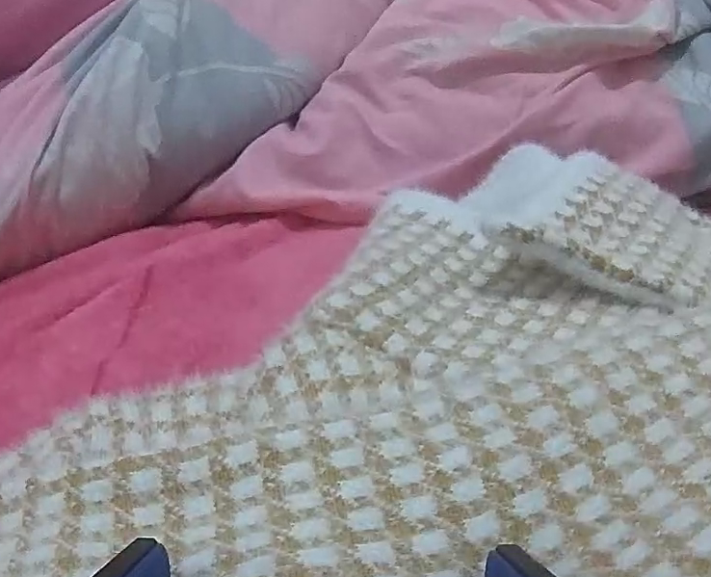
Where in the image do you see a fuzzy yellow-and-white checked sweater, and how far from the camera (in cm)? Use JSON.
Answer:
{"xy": [566, 415], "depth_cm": 18.2}

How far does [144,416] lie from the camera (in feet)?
0.71

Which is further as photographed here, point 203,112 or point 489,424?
point 203,112

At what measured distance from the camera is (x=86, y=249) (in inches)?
14.69

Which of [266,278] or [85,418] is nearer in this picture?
[85,418]

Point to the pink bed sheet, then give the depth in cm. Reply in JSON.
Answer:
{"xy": [152, 300], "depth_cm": 32.3}

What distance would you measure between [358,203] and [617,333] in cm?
18.6

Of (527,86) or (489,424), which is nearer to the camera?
(489,424)

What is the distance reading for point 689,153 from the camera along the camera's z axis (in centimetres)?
35.4

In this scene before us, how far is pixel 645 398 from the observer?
7.10 inches

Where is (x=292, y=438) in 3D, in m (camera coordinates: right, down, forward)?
(-0.017, 0.041, 0.193)

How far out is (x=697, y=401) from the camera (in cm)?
17.6

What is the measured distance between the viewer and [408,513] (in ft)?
0.52

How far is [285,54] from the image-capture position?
43.0 centimetres

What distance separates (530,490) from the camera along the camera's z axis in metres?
0.16

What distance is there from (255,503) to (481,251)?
160 millimetres

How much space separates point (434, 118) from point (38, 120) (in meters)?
0.22

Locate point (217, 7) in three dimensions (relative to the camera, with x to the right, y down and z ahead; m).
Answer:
(-0.084, -0.180, 0.426)

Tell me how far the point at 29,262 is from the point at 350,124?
0.646 ft
